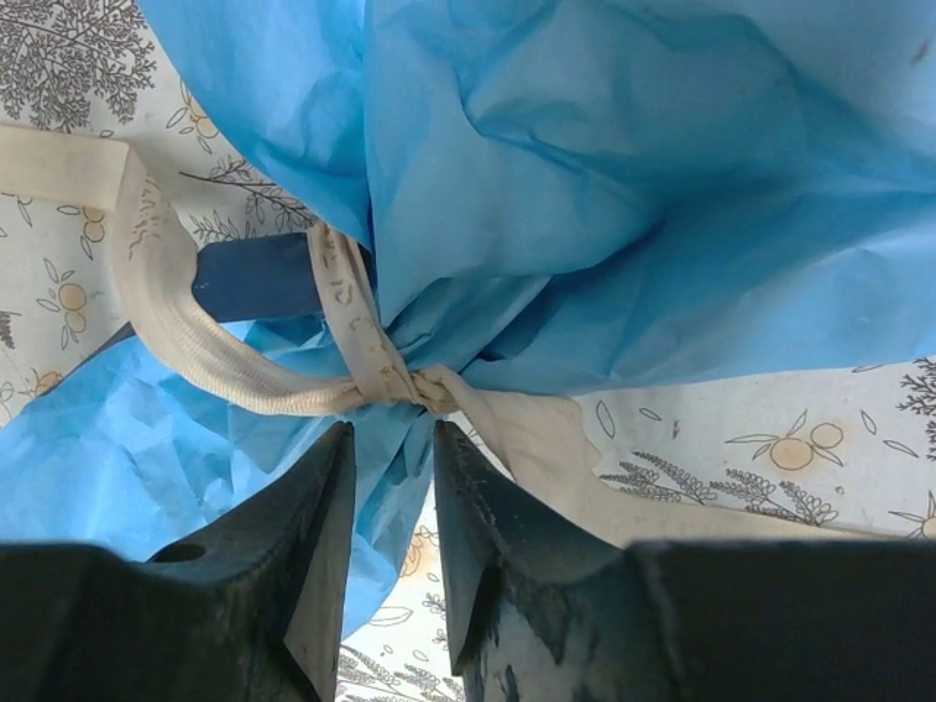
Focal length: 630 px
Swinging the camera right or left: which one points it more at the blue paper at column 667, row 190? right
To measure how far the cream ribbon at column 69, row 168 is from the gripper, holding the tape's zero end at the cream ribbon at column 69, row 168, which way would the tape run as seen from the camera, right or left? right
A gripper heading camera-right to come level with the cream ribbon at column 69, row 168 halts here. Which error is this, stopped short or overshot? overshot
